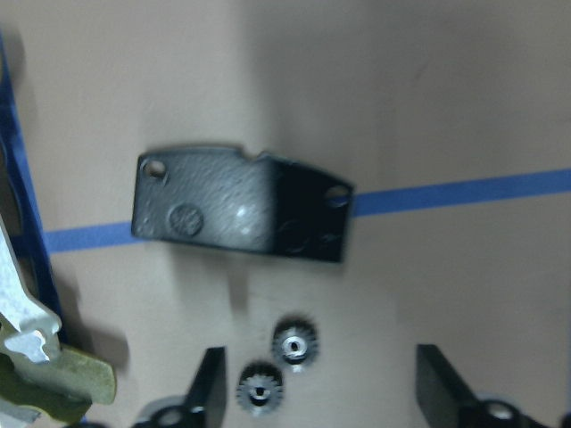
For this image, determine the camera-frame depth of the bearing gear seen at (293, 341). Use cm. 18.8
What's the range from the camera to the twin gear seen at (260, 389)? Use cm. 19.1
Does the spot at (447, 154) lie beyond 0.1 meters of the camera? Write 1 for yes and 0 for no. 1
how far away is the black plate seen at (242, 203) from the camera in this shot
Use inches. 6.6
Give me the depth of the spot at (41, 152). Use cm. 17.3
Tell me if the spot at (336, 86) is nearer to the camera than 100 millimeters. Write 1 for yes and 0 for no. 0
